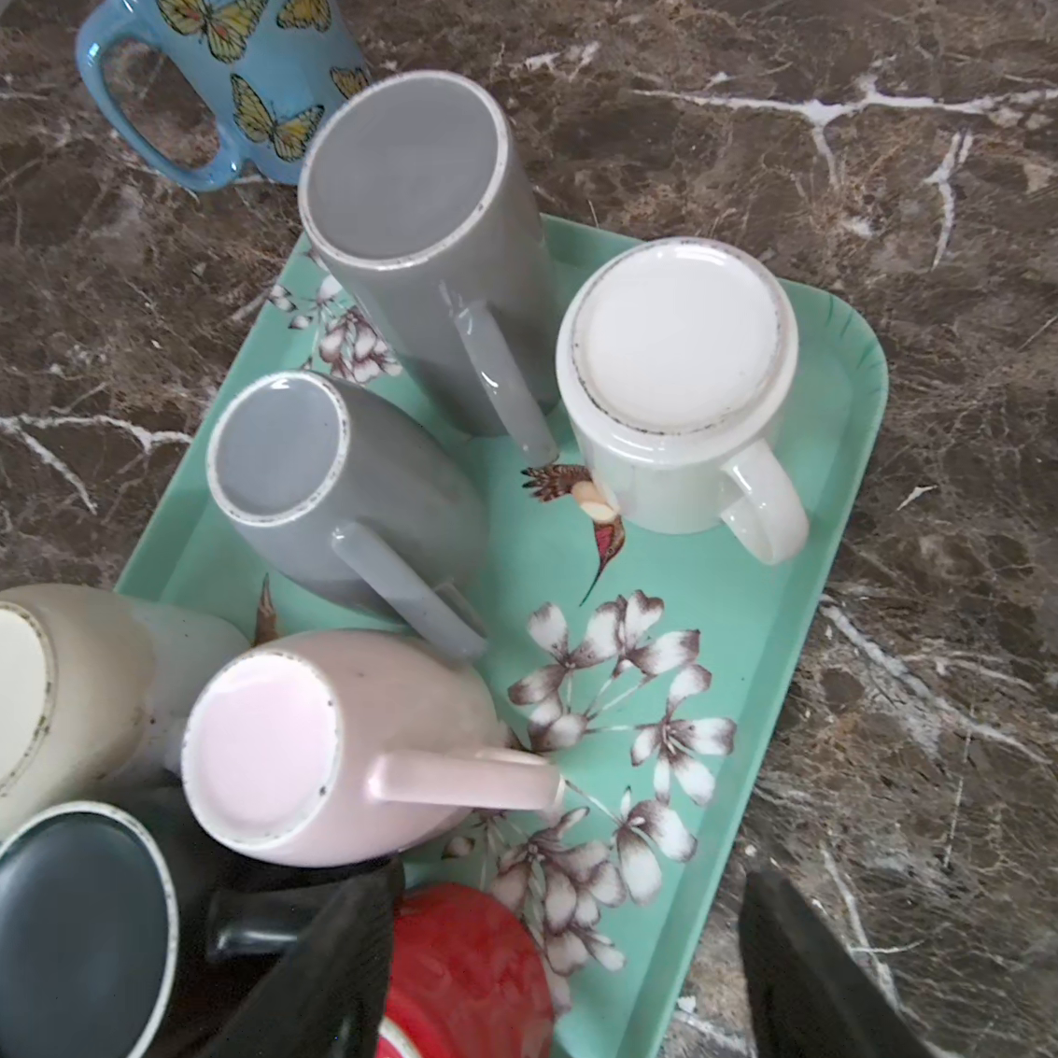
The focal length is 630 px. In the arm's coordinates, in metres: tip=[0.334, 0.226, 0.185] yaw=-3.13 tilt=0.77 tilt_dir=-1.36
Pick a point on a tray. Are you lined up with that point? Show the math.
Tray: at (606, 873)
Where the gripper would land if lowered vertically: (645, 812)
Gap right in the image: about -0.016 m
Gap up in the image: about -0.022 m
Image right, in the arm's axes = (cos(yaw), sin(yaw)) = (cos(-3.13), sin(-3.13)) = (-1.000, -0.012)
Image up, in the arm's axes = (-sin(yaw), cos(yaw)) = (0.012, -1.000)
Move = gap right * image right + gap up * image up = -0.016 * (-1.000, -0.012) + (-0.022) * (0.012, -1.000) = (0.016, 0.022) m
New position = tip + move = (0.334, 0.226) + (0.016, 0.022) = (0.350, 0.248) m
Distance to move = sqrt(0.016^2 + 0.022^2) = 0.027 m
Lined up (within 0.02 m)? 0.027 >= 0.02, so no
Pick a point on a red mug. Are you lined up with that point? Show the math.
Red mug: at (469, 1006)
Where the gripper would land if lowered vertically: (645, 812)
Gap right in the image: about -0.051 m
Gap up in the image: about -0.048 m
Image right, in the arm's axes = (cos(yaw), sin(yaw)) = (cos(-3.13), sin(-3.13)) = (-1.000, -0.012)
Image up, in the arm's axes = (-sin(yaw), cos(yaw)) = (0.012, -1.000)
Move = gap right * image right + gap up * image up = -0.051 * (-1.000, -0.012) + (-0.048) * (0.012, -1.000) = (0.050, 0.049) m
New position = tip + move = (0.334, 0.226) + (0.050, 0.049) = (0.384, 0.275) m
Distance to move = sqrt(0.050^2 + 0.049^2) = 0.070 m
Lined up (within 0.02 m)? 0.070 >= 0.02, so no
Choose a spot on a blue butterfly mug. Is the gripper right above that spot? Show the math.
Blue butterfly mug: at (270, 60)
Where the gripper would land if lowered vertically: (645, 812)
Gap right in the image: about -0.164 m
Gap up in the image: about 0.318 m
Image right, in the arm's axes = (cos(yaw), sin(yaw)) = (cos(-3.13), sin(-3.13)) = (-1.000, -0.012)
Image up, in the arm's axes = (-sin(yaw), cos(yaw)) = (0.012, -1.000)
Move = gap right * image right + gap up * image up = -0.164 * (-1.000, -0.012) + 0.318 * (0.012, -1.000) = (0.168, -0.316) m
New position = tip + move = (0.334, 0.226) + (0.168, -0.316) = (0.502, -0.090) m
Distance to move = sqrt(0.168^2 + (-0.316)^2) = 0.358 m
Lined up (within 0.02 m)? 0.358 >= 0.02, so no
